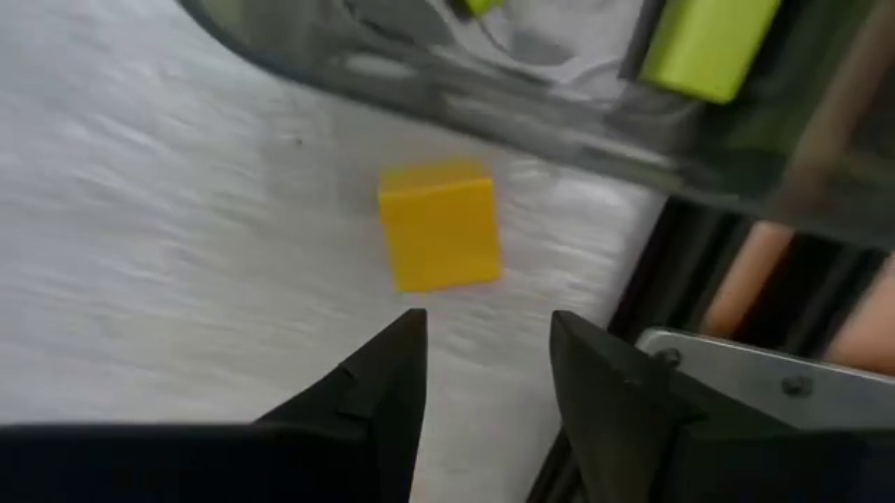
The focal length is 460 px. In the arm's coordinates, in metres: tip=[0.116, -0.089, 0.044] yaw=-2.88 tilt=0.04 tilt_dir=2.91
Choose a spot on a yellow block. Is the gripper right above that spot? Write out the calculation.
Yellow block: at (437, 196)
Going straight down, the gripper lands at: (482, 285)
Gap right in the picture ≈ -0.013 m
Gap up in the picture ≈ 0.026 m
Picture right, in the arm's axes = (cos(yaw), sin(yaw)) = (cos(-2.88), sin(-2.88)) = (-0.966, -0.259)
Picture up, in the arm's axes = (-sin(yaw), cos(yaw)) = (0.259, -0.966)
Move = gap right · picture right + gap up · picture up = -0.013 · (-0.966, -0.259) + 0.026 · (0.259, -0.966) = (0.019, -0.022) m
New position = tip + move = (0.116, -0.089) + (0.019, -0.022) = (0.135, -0.111) m
Distance to move = √(0.019² + (-0.022)²) = 0.029 m
Lined up (within 0.02 m)? 0.029 ≥ 0.02, so no
